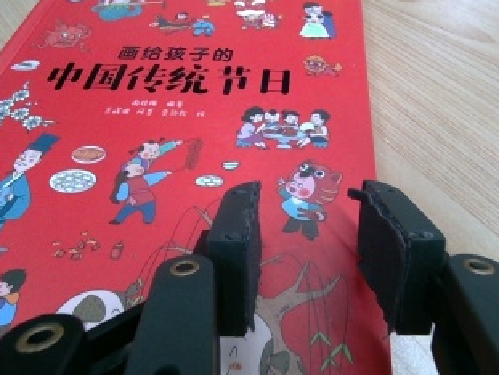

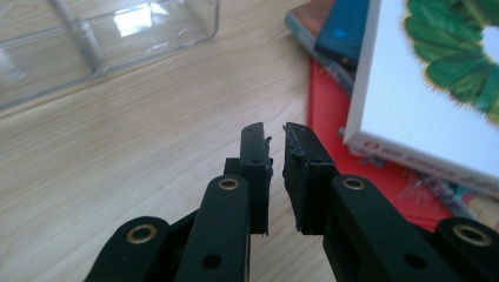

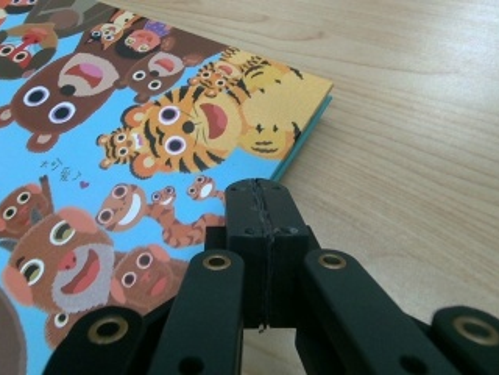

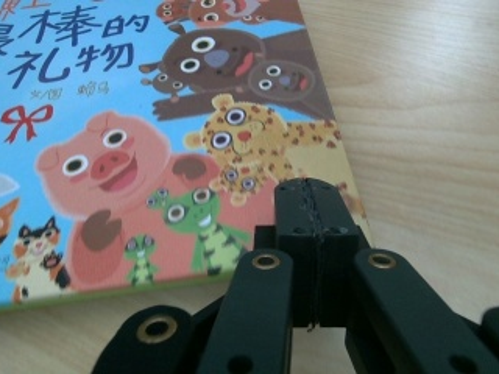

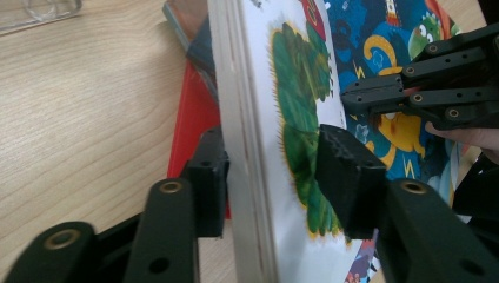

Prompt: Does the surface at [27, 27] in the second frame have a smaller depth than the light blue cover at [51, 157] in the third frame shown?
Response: No

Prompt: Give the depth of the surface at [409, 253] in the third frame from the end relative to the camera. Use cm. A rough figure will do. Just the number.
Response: 12

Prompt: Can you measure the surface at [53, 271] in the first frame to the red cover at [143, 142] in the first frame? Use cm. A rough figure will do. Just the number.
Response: 5

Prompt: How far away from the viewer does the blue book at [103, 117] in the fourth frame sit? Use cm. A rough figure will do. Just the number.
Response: 15

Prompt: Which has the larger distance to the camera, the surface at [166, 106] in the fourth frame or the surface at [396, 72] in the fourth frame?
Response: surface at [396, 72] in the fourth frame

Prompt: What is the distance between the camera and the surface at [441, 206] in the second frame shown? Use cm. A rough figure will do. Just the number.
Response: 14

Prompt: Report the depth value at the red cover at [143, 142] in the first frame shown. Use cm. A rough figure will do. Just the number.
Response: 14

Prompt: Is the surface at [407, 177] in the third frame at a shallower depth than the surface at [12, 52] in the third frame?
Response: Yes

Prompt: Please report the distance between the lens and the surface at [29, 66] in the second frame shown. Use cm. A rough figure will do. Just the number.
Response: 15

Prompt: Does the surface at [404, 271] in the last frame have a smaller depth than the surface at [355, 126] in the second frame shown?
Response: Yes

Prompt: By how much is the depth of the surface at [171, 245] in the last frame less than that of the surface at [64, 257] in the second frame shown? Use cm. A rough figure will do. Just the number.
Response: 6

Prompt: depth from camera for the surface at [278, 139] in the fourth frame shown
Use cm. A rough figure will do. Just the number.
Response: 14

